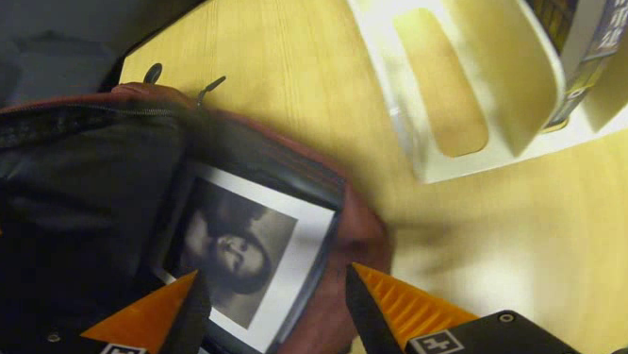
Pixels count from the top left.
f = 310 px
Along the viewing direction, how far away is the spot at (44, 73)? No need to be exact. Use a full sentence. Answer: From the viewpoint of this photo, the spot at (44, 73) is 43 centimetres away.
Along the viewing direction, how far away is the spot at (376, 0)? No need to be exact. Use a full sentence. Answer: From the viewpoint of this photo, the spot at (376, 0) is 26 centimetres away.
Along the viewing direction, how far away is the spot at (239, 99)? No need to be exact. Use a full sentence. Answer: From the viewpoint of this photo, the spot at (239, 99) is 35 centimetres away.
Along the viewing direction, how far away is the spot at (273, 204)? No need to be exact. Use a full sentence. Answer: From the viewpoint of this photo, the spot at (273, 204) is 26 centimetres away.
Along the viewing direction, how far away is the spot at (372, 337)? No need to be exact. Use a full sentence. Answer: From the viewpoint of this photo, the spot at (372, 337) is 10 centimetres away.
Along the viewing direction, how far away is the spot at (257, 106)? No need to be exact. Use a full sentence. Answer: From the viewpoint of this photo, the spot at (257, 106) is 34 centimetres away.
